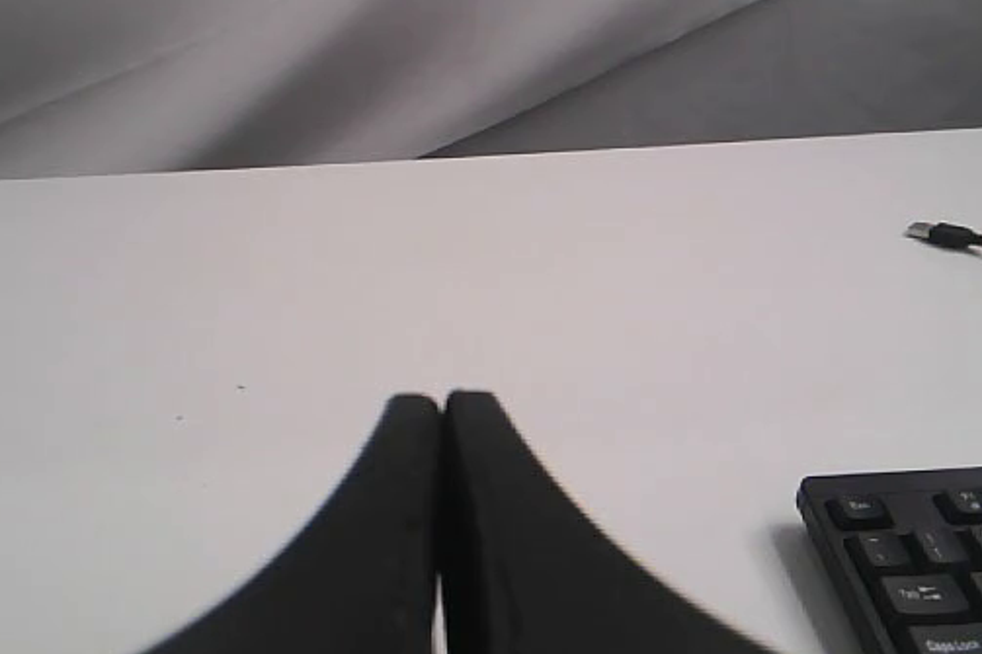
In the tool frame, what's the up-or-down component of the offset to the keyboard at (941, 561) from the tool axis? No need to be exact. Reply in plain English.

Looks like 13 centimeters down.

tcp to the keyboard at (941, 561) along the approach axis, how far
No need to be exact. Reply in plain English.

The keyboard at (941, 561) is 15 centimeters ahead.

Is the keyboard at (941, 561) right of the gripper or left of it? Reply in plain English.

That's right.

